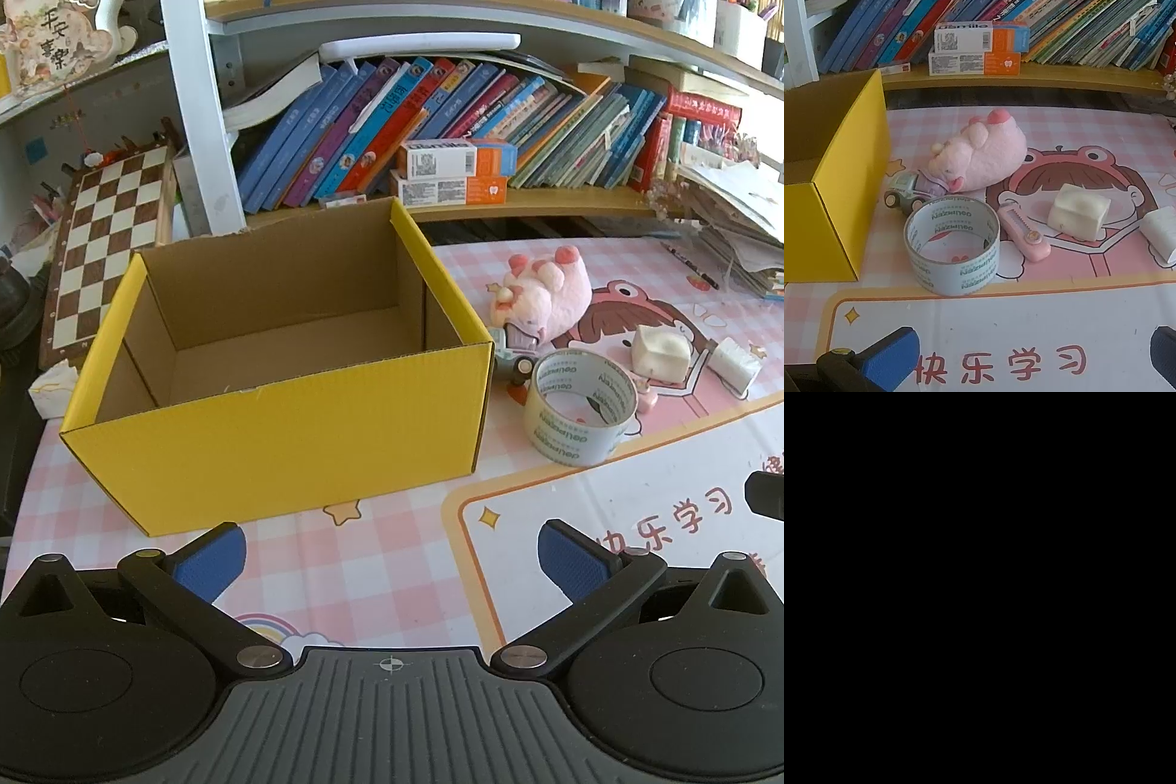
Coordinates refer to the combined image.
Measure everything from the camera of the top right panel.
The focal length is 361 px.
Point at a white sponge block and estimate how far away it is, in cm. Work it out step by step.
Position in the image: (1079, 211)
Opposite edges: (1052, 204), (1103, 221)
Apparent size = √((1103 − 1052)² + (221 − 204)²) = 54 px
True size ≈ 5.3 cm
Depth = focal length × true size ÷ apparent size = 361 × 5.3 ÷ 54 = 35.4 cm
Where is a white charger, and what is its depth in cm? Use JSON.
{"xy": [1169, 235], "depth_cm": 34.0}
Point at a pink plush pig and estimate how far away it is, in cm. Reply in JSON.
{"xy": [980, 154], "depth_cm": 35.7}
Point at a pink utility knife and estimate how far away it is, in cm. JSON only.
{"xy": [1024, 232], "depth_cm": 34.2}
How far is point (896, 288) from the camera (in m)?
0.307
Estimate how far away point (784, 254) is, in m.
0.263
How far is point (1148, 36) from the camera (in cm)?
54.7
